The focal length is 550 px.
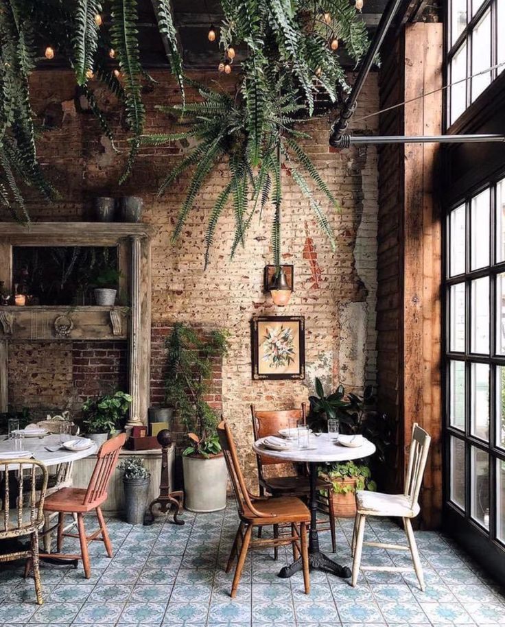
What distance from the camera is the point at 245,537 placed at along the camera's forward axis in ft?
10.3

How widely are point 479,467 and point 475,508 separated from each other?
0.30 meters

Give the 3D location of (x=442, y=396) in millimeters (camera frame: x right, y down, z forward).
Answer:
(1473, 642, 4242)

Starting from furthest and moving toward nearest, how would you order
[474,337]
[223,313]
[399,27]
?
[223,313] → [399,27] → [474,337]

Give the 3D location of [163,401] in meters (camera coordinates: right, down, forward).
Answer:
(-0.84, 0.83, 5.17)

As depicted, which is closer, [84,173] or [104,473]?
[104,473]

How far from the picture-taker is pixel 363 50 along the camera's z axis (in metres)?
1.46

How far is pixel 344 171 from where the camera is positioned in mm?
5215

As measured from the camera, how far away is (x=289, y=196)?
518cm

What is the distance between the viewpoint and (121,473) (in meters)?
4.60

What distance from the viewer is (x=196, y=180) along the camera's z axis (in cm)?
374

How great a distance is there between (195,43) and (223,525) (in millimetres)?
4059

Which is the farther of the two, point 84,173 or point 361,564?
point 84,173

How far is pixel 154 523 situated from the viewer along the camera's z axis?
4.37 metres

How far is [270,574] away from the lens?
3.39 meters

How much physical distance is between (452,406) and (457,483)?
554mm

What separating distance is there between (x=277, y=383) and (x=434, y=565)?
212 centimetres

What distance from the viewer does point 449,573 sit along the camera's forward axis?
3418 millimetres

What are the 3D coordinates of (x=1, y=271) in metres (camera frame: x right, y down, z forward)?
(-2.27, -0.38, 4.94)

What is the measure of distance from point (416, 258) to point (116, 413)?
2.86 m

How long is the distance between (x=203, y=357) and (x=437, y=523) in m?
2.43

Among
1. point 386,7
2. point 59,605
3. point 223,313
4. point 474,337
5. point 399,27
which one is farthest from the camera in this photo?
point 223,313

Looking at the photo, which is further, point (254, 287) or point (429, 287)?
point (254, 287)
